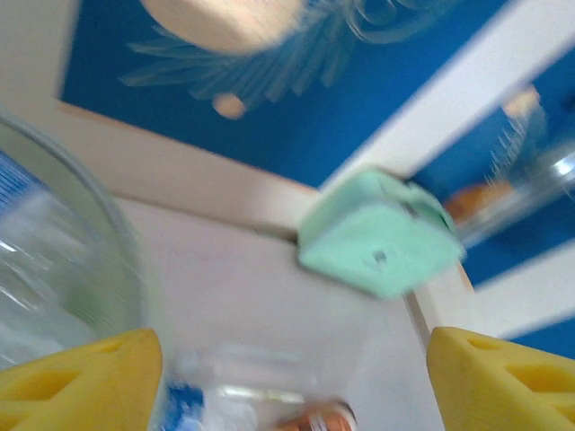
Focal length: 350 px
Operator: How far does the point at (24, 305) lie from the point of view of this shot?
Robot: 18.7 cm.
Operator: What's the camera depth reading for the point at (326, 58)?
Robot: 43.6 cm.
Operator: Need depth of the point at (450, 408) from the camera.
Robot: 8.2 cm.
Operator: What's the distance between the point at (326, 58) and the point at (24, 305)?
Robot: 39.5 cm.
Operator: If I'm looking through this camera, how far away is the point at (417, 112)?
Robot: 52.7 cm.
